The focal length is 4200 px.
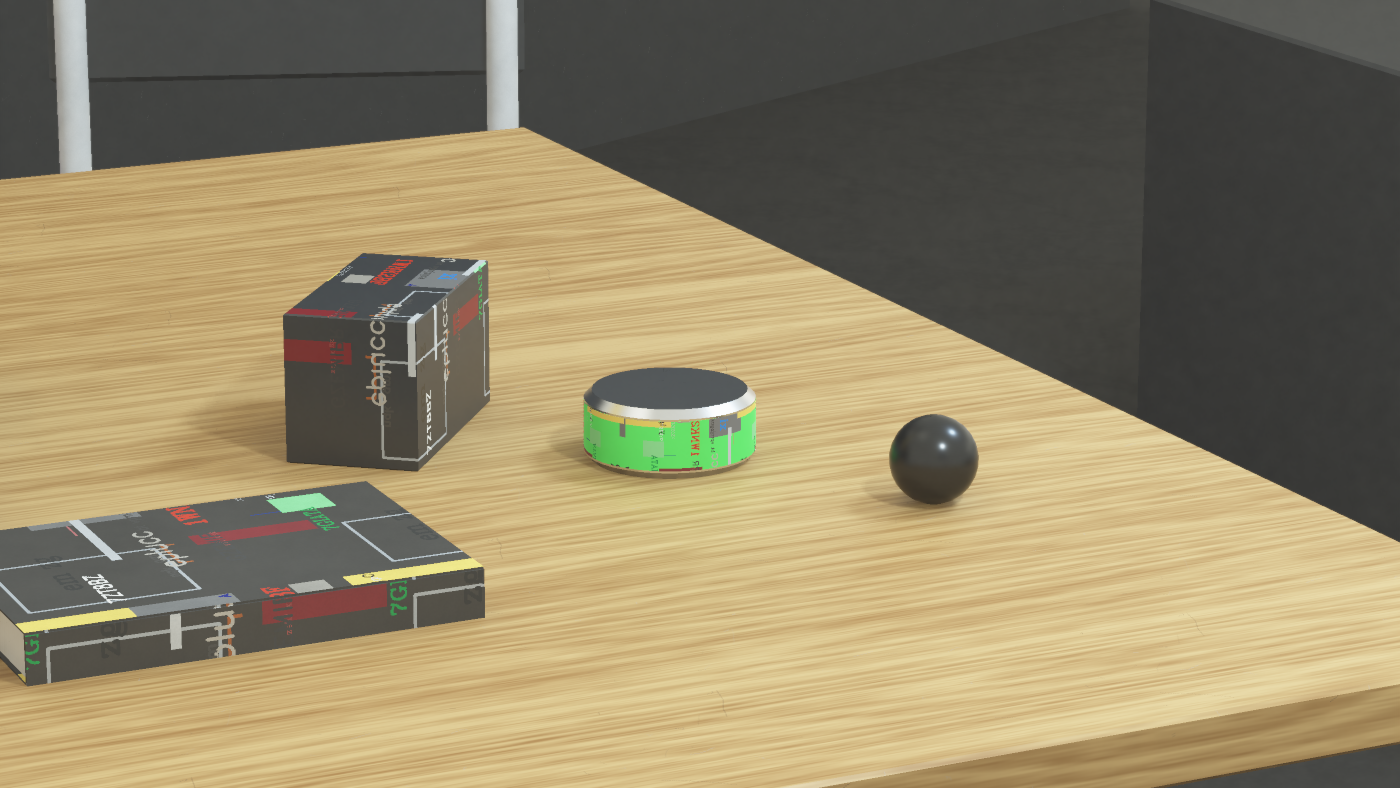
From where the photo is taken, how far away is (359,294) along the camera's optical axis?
2.083 metres

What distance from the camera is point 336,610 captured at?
1809 millimetres

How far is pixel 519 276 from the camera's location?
2427mm

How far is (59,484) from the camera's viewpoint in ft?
6.667

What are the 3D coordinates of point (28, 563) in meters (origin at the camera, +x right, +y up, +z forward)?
(-0.294, -0.074, 1.839)

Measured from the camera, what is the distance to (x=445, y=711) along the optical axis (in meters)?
1.728

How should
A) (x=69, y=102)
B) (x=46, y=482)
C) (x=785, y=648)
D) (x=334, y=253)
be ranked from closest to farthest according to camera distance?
(x=785, y=648), (x=46, y=482), (x=334, y=253), (x=69, y=102)

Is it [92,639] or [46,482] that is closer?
[92,639]

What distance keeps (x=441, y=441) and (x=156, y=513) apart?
0.217m

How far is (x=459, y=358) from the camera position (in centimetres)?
211.1

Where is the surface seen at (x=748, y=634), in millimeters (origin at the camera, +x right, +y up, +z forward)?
(21, -104, 1821)

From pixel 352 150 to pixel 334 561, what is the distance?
93.7cm

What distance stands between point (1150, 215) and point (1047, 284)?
0.710m

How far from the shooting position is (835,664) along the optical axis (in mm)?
1784

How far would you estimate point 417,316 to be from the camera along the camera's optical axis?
6.699ft

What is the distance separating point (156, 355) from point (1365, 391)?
216.5 cm

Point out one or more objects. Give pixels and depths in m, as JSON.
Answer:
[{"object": "box", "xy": [386, 361], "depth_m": 2.041}, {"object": "book", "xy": [223, 581], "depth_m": 1.816}]

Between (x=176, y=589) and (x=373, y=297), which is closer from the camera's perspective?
(x=176, y=589)
